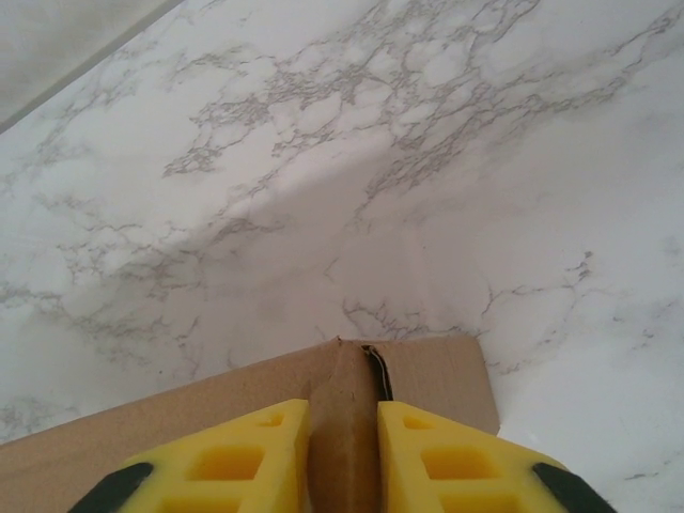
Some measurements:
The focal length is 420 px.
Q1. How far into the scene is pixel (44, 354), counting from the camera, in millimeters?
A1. The depth is 406 mm.

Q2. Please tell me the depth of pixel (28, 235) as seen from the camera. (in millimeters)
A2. 451 mm from the camera.

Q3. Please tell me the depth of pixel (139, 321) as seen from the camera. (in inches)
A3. Looks like 14.1 in.

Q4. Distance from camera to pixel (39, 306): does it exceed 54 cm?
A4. no

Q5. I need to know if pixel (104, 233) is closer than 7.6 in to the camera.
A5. no

